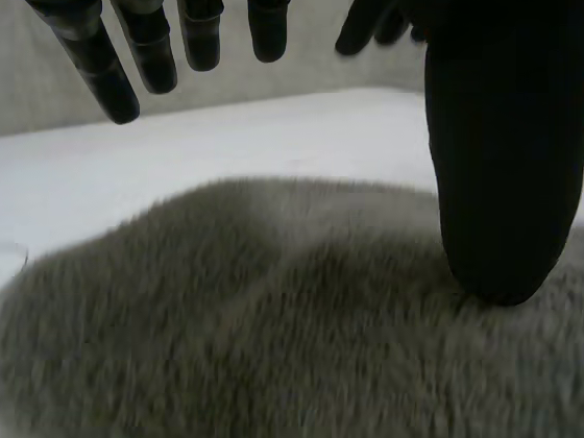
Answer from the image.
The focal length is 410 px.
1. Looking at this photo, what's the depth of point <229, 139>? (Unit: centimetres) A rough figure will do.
53cm
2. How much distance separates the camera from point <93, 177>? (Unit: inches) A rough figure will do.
17in
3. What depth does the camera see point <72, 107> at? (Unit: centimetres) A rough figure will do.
59cm
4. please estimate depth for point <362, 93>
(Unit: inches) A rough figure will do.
32in
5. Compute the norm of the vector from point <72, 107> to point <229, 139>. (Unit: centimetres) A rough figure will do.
26cm
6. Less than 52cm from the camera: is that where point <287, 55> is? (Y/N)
N
